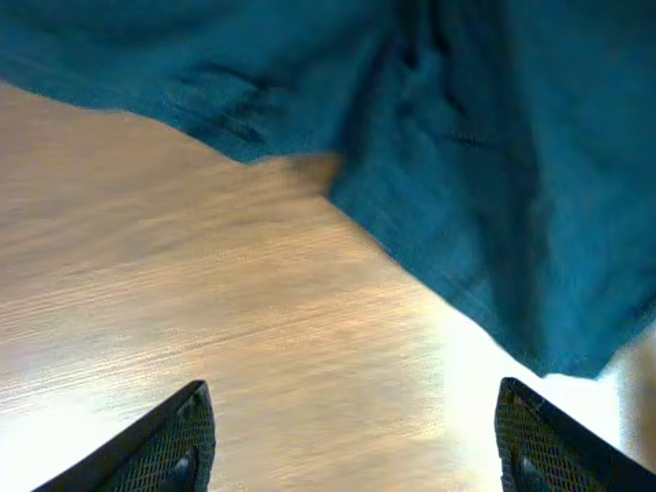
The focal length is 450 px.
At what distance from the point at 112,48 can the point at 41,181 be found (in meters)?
0.084

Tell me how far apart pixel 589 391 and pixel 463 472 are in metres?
0.108

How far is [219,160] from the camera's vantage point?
0.860 ft

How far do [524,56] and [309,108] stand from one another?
134mm

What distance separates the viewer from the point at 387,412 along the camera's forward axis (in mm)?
296

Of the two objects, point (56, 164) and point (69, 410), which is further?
point (69, 410)

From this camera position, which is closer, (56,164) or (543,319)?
(56,164)

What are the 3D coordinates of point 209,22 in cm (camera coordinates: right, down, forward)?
(-6.4, -12.2, 24.5)

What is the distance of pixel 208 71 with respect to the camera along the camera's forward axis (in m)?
0.250

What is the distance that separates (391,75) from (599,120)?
140mm

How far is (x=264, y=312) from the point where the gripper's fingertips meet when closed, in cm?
18.9

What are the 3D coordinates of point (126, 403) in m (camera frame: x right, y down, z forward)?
(-0.125, 0.098, 0.283)

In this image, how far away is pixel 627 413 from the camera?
1.021ft

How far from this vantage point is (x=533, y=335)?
291 mm

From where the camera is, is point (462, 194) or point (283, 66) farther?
point (462, 194)

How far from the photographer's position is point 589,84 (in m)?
0.269

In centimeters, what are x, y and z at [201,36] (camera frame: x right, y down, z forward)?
(-6.8, -11.4, 24.6)

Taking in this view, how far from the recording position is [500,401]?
9.2 cm

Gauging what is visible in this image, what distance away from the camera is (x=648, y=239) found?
0.956ft

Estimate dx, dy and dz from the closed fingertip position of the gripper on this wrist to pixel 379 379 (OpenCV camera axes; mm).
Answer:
(29, 54, 197)

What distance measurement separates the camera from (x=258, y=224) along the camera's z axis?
0.270 m

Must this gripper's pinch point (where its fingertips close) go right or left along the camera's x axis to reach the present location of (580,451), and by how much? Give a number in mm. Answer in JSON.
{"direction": "right", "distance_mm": 31}

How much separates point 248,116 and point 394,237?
0.369ft

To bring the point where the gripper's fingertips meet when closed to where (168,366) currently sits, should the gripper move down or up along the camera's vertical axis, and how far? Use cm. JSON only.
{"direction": "down", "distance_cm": 4.1}

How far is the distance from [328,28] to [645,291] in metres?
0.277
